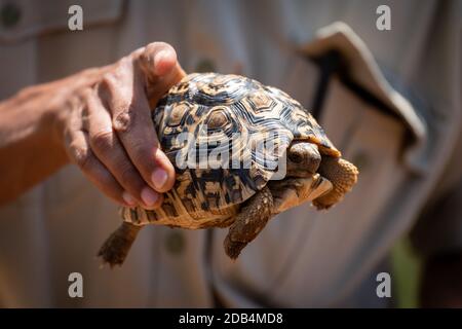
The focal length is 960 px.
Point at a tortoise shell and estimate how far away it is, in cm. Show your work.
Position in the image: (223, 145)
Edges: (130, 221), (289, 96)
Size in the image = sqrt((289 - 130)**2 + (221 - 96)**2) = 202 px
Real size ~ 12.8 cm
Distance = focal length * real size / size in the image = 960 * 12.8 / 202 = 60.8 cm
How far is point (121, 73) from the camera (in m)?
0.658
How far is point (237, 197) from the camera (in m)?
0.589
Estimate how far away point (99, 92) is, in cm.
67.1
